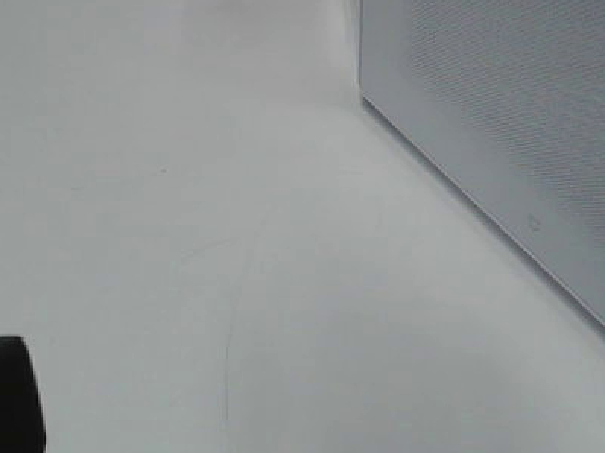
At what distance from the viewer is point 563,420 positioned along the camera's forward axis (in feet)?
1.206

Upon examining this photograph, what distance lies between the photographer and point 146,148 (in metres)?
0.514

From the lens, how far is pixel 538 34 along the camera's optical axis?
349mm

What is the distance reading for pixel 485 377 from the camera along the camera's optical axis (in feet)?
1.263

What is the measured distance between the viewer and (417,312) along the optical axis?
41.4cm

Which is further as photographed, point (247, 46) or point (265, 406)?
point (247, 46)

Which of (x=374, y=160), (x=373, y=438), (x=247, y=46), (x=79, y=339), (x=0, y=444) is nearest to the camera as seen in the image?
(x=0, y=444)

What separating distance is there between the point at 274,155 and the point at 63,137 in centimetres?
14.7

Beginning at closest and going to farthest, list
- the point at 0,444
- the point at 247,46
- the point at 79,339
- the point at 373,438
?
the point at 0,444 < the point at 373,438 < the point at 79,339 < the point at 247,46

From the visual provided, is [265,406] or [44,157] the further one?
[44,157]

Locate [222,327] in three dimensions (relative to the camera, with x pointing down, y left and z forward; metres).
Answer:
(0.056, 0.044, 0.415)

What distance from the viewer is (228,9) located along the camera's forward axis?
0.619 metres

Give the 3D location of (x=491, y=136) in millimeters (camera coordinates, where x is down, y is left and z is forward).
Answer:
(-50, -105, 413)

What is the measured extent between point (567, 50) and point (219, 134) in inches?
10.06

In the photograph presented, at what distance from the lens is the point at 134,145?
1.697 ft

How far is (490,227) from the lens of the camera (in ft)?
1.483

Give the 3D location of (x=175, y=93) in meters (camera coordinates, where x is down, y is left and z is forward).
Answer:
(-0.097, 0.092, 0.551)

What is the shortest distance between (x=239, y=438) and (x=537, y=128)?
21.5 cm

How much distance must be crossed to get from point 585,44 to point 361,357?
0.623ft

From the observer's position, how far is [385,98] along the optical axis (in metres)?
0.502

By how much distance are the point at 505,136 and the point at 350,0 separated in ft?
0.867

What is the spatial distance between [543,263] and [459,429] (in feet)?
0.375

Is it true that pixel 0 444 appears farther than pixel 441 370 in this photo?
No
